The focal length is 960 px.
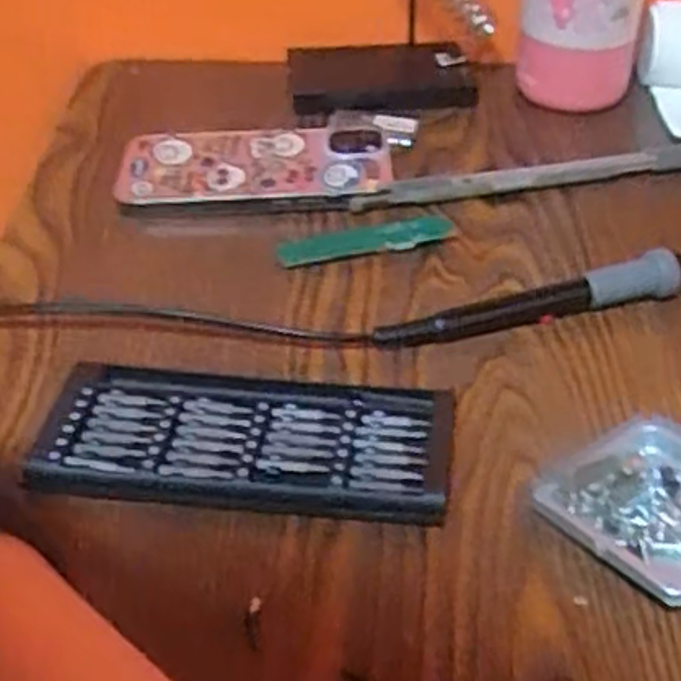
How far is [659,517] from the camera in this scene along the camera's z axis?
33.0cm

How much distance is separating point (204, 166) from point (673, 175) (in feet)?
0.83

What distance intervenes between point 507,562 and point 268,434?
0.331 ft

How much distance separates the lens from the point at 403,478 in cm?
34.7

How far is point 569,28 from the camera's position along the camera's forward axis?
509 millimetres

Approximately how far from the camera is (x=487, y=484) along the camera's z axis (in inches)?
14.02

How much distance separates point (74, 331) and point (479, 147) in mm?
243

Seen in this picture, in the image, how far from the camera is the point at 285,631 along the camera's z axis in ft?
1.04

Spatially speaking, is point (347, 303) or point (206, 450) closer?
point (206, 450)

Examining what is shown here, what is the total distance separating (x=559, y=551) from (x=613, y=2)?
303 mm

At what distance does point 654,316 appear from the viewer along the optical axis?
426 mm

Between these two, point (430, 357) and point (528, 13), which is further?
point (528, 13)

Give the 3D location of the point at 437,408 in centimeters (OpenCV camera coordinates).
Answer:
(3.8, 2.6, 37.1)

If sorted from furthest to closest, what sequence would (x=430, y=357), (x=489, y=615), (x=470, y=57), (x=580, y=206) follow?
(x=470, y=57) > (x=580, y=206) > (x=430, y=357) > (x=489, y=615)

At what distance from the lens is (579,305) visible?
0.42m

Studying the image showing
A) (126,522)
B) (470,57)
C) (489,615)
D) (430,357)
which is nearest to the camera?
(489,615)

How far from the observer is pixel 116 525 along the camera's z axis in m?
0.36

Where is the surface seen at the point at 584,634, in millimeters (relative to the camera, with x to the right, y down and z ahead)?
(79, 96, 306)

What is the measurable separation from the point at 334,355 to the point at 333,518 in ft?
0.30

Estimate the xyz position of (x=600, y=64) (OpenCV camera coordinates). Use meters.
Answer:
(0.147, -0.156, 0.533)

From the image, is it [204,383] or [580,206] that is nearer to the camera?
[204,383]

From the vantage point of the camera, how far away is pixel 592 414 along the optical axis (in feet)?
1.25

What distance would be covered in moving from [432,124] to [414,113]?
0.046 ft
